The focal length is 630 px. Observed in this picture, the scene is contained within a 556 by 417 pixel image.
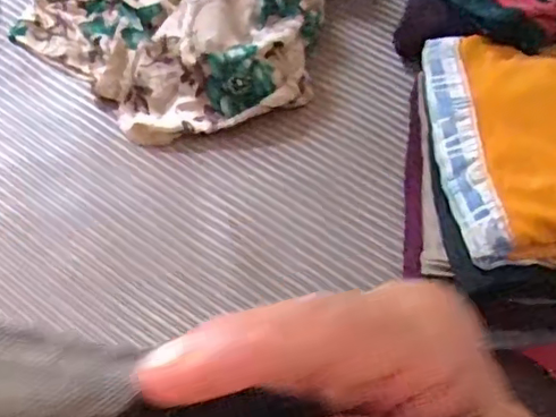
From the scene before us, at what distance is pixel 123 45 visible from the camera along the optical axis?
631 millimetres

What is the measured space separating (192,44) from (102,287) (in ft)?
0.802

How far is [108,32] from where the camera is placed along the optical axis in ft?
2.064

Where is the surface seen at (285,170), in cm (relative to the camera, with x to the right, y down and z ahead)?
(0.4, -3.4, 62.4)

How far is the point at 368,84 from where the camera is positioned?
2.245 feet

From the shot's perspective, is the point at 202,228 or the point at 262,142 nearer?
the point at 202,228

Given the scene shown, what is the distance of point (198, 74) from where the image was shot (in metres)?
0.617

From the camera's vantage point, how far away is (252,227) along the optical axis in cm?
58.5

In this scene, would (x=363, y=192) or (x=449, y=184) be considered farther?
(x=363, y=192)

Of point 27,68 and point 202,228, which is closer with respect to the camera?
point 202,228

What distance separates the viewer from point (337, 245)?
0.586 m

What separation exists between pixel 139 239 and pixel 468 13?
14.57 inches

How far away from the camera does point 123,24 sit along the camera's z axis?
628mm

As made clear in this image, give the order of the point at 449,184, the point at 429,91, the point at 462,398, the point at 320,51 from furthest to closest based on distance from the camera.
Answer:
the point at 320,51, the point at 429,91, the point at 449,184, the point at 462,398

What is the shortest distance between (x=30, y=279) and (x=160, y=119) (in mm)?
199

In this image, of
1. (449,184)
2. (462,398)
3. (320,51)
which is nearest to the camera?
(462,398)

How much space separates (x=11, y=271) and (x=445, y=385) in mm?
460

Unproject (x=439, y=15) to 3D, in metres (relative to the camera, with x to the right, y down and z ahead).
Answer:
(0.149, -0.180, 0.660)

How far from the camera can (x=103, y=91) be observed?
2.055 feet

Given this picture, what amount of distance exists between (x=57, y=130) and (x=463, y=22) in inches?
15.65

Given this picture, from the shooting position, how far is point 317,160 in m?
0.636

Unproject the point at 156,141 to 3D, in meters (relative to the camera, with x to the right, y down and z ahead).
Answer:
(-0.118, -0.063, 0.608)

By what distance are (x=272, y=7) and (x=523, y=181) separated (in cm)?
27.7
